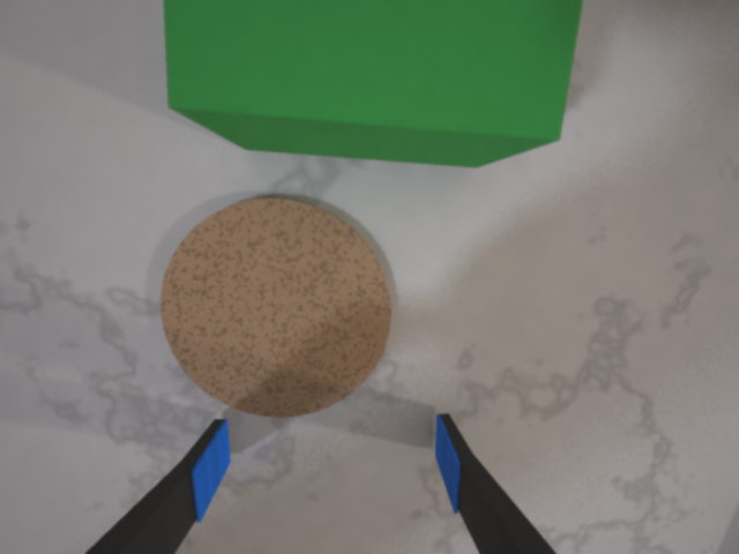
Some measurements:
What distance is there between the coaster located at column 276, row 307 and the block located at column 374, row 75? roughly 0.093 m
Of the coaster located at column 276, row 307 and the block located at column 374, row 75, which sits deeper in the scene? the coaster
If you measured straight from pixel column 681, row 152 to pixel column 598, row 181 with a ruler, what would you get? roughly 0.035 m
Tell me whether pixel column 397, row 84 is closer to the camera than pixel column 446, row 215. yes
